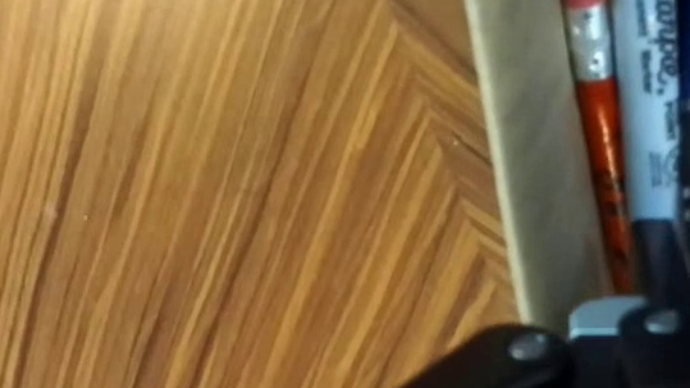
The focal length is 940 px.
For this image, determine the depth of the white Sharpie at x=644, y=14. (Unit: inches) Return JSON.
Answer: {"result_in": 6.3}
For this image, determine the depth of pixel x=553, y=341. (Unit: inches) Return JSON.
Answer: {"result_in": 4.8}
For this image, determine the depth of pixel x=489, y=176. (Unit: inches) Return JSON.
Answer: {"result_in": 9.8}
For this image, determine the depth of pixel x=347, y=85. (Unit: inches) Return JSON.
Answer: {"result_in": 9.8}
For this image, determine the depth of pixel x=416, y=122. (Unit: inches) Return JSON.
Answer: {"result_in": 9.7}
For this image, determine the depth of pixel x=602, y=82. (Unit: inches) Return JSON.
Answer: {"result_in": 6.7}
